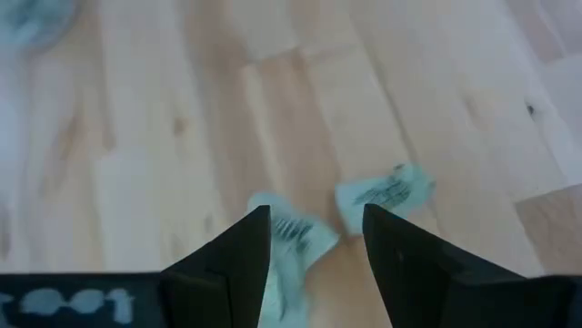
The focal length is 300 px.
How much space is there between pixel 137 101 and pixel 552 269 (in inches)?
11.55

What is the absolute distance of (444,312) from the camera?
6.0 centimetres

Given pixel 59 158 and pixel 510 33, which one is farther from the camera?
pixel 59 158

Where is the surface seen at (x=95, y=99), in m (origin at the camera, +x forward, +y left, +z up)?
(0.237, 0.161, 0.055)

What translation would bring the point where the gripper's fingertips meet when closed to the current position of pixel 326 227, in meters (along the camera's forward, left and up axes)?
(0.073, -0.010, -0.018)

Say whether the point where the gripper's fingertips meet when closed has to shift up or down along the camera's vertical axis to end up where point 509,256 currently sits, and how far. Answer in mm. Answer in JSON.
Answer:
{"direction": "down", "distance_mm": 31}

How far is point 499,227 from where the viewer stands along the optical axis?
0.17m

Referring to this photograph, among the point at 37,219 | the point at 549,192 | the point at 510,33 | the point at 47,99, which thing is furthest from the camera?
the point at 47,99

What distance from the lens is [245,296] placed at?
0.07 m

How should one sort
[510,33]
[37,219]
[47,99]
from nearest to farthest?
[510,33] → [37,219] → [47,99]

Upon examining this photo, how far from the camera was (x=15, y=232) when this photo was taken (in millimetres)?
222

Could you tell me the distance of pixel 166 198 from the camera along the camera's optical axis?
207mm

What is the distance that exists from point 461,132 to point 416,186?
4.5 centimetres

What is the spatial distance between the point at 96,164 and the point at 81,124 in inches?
1.55

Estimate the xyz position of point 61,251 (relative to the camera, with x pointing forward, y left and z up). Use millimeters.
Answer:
(212, 169, -62)

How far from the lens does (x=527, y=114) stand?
0.18 m

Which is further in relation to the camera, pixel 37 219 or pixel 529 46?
pixel 37 219

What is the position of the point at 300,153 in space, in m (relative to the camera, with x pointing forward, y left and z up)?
(0.197, -0.005, 0.009)

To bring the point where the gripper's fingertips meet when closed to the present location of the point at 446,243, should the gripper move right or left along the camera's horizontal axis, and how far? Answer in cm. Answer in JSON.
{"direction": "right", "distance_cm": 2.8}

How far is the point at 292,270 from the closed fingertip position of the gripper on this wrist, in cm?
7.9

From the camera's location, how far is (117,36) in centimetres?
24.8

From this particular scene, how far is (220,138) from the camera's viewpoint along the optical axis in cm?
21.0

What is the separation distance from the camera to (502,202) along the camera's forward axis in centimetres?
17.1

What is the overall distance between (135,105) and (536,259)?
0.28m

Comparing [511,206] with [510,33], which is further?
[510,33]

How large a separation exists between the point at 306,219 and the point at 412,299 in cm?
11.6

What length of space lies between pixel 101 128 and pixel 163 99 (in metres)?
0.06
